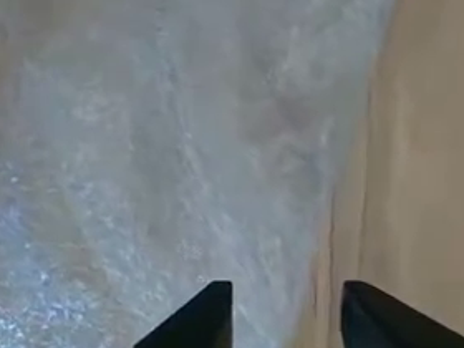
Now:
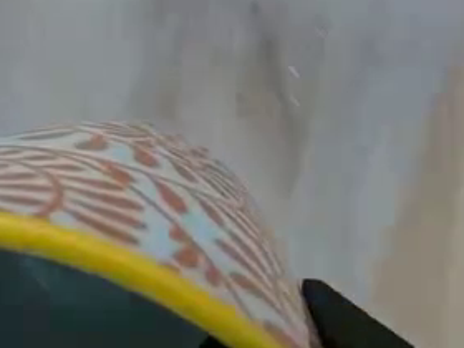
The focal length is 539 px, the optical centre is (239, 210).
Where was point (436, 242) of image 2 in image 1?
out of view
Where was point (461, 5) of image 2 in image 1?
out of view
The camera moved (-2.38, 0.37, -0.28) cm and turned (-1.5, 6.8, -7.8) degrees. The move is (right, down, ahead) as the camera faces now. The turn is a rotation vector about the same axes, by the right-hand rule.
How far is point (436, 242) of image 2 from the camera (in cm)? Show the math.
Match in image 1: out of view, so can't triangulate
Depth by eye ~ 29.7 cm
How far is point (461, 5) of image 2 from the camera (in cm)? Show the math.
Match in image 1: out of view, so can't triangulate
Depth by eye ~ 32.6 cm
